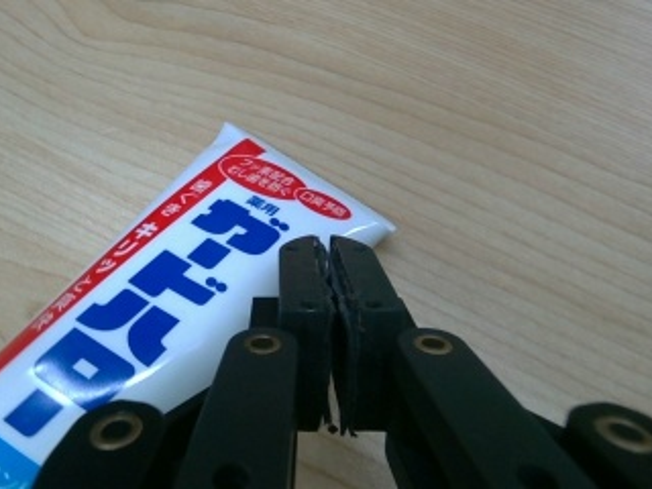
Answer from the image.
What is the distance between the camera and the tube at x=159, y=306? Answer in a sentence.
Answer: The range from the camera to the tube at x=159, y=306 is 103 mm.
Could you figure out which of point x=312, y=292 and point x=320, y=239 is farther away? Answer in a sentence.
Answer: Of point x=312, y=292 and point x=320, y=239, the more distant from the viewpoint is point x=320, y=239.
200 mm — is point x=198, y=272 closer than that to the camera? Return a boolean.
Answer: true
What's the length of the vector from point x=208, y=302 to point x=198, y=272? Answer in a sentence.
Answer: The real-world distance between point x=208, y=302 and point x=198, y=272 is approximately 15 mm.
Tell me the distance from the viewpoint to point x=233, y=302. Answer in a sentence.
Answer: By my estimate, point x=233, y=302 is 89 mm from the camera.
